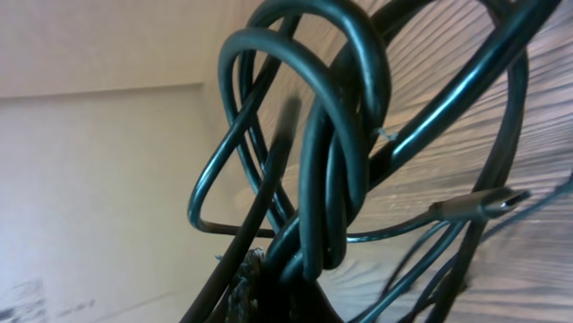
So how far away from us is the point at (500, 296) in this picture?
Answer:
0.24 m
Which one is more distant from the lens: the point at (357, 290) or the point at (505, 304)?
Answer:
the point at (357, 290)
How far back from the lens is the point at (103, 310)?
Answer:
0.78 m
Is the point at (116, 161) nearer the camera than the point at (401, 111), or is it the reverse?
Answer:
the point at (401, 111)
